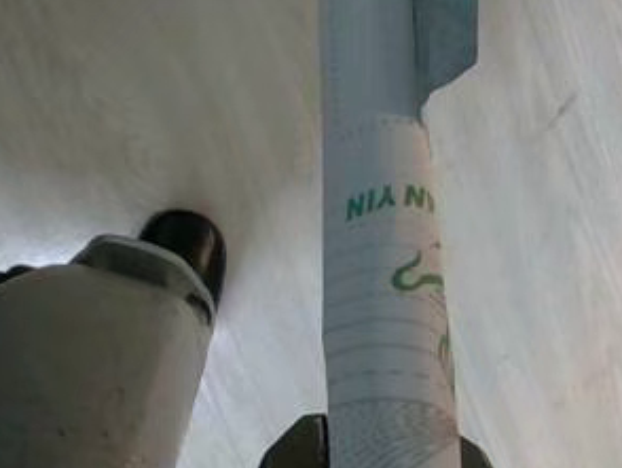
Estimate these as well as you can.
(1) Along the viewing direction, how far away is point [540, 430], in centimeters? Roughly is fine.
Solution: approx. 62 centimeters
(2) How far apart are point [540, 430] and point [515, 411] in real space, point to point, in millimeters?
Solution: approx. 25 millimeters
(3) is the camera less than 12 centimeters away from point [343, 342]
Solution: yes
